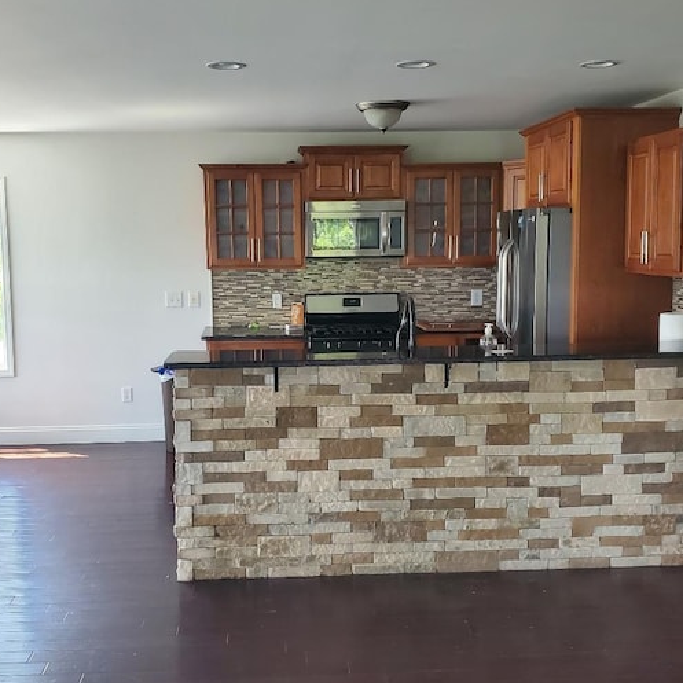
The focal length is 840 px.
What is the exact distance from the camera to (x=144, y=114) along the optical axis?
5.35 metres

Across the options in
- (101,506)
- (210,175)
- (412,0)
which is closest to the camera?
(412,0)

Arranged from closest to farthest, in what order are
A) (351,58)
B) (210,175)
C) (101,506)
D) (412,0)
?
(412,0) → (351,58) → (101,506) → (210,175)

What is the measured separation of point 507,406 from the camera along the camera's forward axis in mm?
3853

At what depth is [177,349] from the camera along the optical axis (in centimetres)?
651

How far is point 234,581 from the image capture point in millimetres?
3771

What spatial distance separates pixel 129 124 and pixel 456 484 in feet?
11.6

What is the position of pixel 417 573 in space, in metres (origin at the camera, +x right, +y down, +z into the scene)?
(0.35, 1.07, 3.85)

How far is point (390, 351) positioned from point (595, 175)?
6.00 feet

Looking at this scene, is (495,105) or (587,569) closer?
(587,569)

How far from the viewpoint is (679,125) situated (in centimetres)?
486

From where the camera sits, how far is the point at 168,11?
296 centimetres

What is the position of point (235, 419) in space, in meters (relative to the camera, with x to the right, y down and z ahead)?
(-0.48, 0.35, 3.77)

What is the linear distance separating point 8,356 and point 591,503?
456 cm

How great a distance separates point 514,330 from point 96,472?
2933mm

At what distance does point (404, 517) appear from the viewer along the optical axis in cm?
384

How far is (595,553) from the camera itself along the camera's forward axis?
12.8ft

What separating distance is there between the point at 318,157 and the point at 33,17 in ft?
11.0

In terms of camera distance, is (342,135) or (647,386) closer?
(647,386)

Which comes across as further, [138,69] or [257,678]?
[138,69]

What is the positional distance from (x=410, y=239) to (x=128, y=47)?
10.7ft

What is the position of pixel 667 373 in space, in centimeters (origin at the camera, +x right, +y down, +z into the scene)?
(150, 15, 387)

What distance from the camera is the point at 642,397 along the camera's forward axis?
3.88 meters
